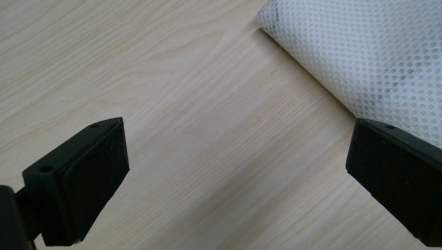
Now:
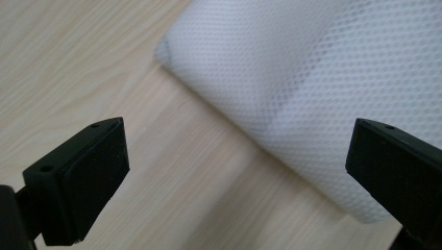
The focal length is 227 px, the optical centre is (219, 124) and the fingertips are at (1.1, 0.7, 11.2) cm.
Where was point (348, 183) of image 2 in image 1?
out of view
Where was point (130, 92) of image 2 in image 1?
[224, 50]
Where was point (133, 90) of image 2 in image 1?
[228, 48]
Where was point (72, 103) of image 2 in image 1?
[165, 53]
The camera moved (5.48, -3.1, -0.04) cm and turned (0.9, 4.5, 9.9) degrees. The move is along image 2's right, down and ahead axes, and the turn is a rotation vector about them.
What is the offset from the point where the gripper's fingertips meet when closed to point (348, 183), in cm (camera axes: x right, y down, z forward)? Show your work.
Same point in image 1: out of view, so can't triangulate
Depth ≈ 15.8 cm
Right of the camera ≈ 9.1 cm
Down from the camera ≈ 4.2 cm
From the fingertips = (right, down, depth) - fingertips = (9.1, 4.2, 15.8) - (1.1, 0.7, 11.2) = (8.0, 3.5, 4.6) cm
Would closing now pinch that exact spot? no
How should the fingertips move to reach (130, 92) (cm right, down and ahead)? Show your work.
Same point in image 1: (224, 50)
Lens distortion: small
Without the rotation = (224, 50) rotated by (-0.9, -4.5, -9.9) degrees = (194, 55)
Shift in x = 194 - 130 = 64 px
Pixels from centre = 194 - 219 = -25 px
Depth = (focal length * move right - pixels from centre * move ahead) / shift = (227 * 5.48 - (-25) * (-0.04)) / 64 = (1243.96 - 1) / 64 = 1242.96 / 64 = 19.4 cm
Right of the camera = (x - centre x) * depth / focal length = (130 - 219) * 19.4 / 227 = -7.6 cm
Down from the camera = (y - centre y) * depth / focal length = (92 - 124) * 19.4 / 227 = -2.7 cm
From the fingertips = (right, down, depth) - fingertips = (-7.6, -2.7, 19.4) - (1.1, 0.7, 11.2) = (-8.7, -3.4, 8.2) cm
Would closing now pinch that exact spot? no
